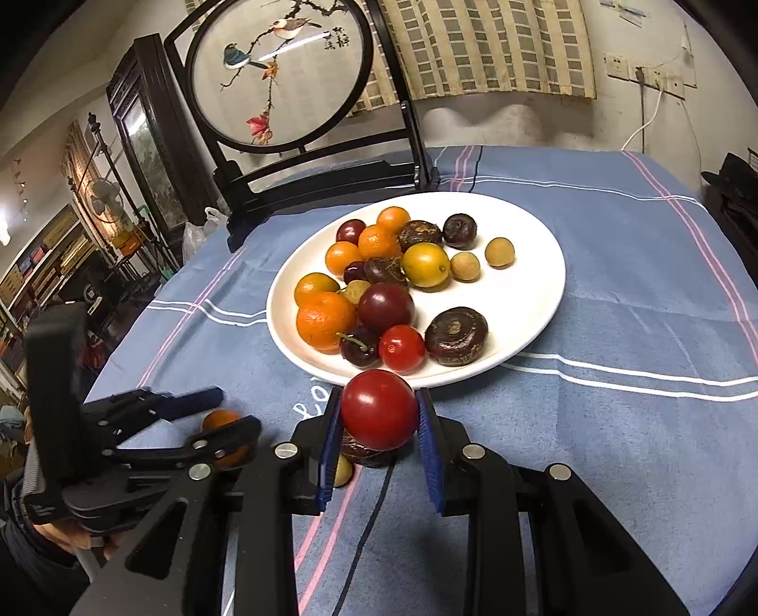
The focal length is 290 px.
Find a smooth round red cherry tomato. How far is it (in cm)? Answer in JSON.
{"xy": [377, 405], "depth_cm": 10.1}
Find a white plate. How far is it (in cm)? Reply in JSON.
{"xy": [517, 298], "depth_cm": 20.5}
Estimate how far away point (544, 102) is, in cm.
62.4
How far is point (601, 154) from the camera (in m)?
0.364
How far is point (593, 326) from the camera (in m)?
0.176
